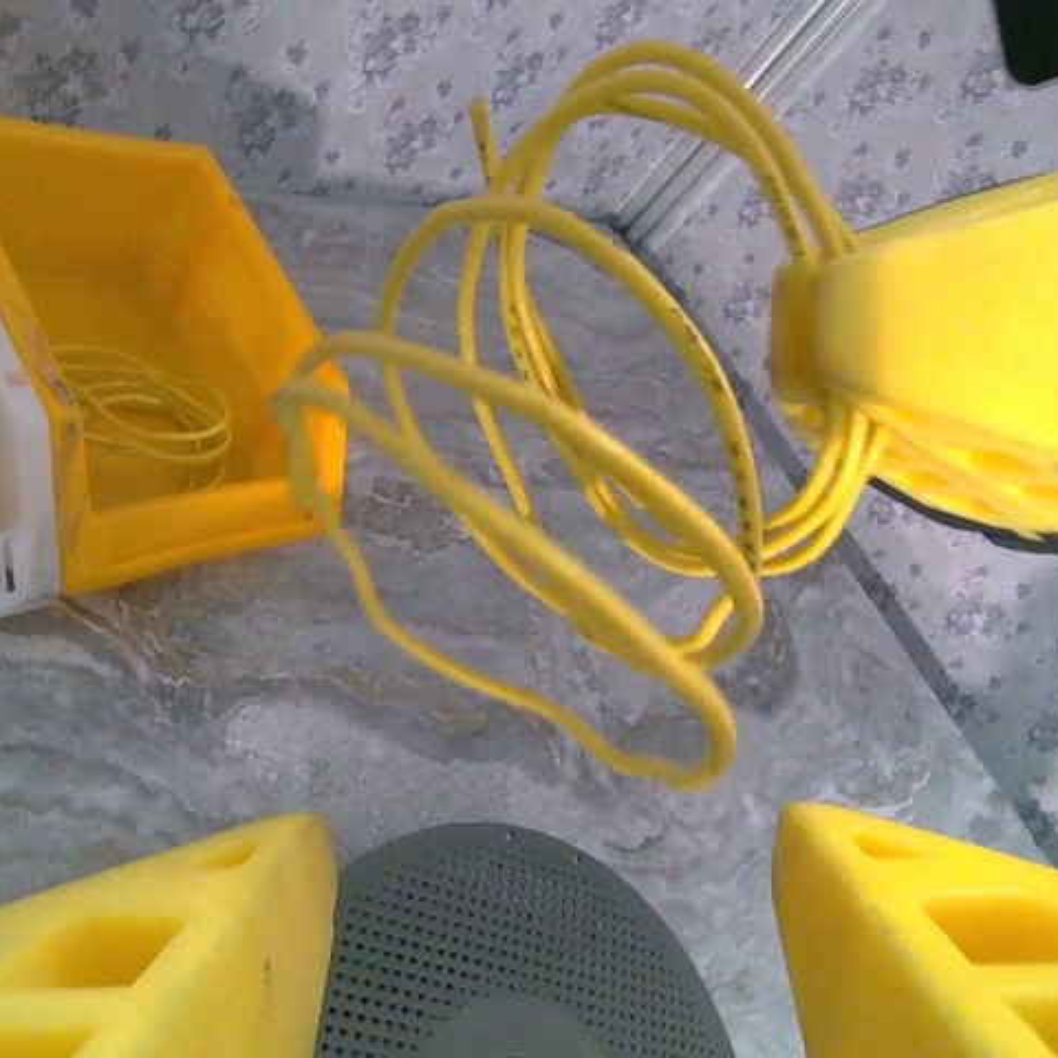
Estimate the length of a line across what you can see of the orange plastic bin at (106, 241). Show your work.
Real span ≈ 18.2 cm
Edge pixels: (81, 131), (221, 554)
Span in pixels = √((221 - 81)² + (554 - 131)²) = 446 px
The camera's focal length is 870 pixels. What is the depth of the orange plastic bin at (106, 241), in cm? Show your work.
Distance = focal length · real span / span in pixels = 870 · 18.2 / 446 = 35.5 cm
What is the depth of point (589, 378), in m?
0.636
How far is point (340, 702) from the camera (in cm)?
37.5
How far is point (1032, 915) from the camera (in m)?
0.070
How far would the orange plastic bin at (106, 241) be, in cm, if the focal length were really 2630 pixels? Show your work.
Distance = focal length · real span / span in pixels = 2630 · 18.2 / 446 = 107.3 cm
